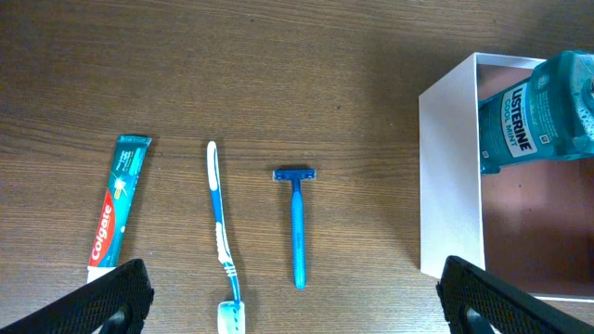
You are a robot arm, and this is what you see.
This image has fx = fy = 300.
in-plane offset from the gripper's centerline to the toothbrush:
Left: 5.8 centimeters, down: 16.2 centimeters.
TCP lateral offset to the blue razor near (293, 175):
Left: 0.3 centimeters.
the toothpaste tube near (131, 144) lateral offset from jaws:
Left: 16.0 centimeters.
gripper approach offset of the toothpaste tube:
19.9 centimeters.
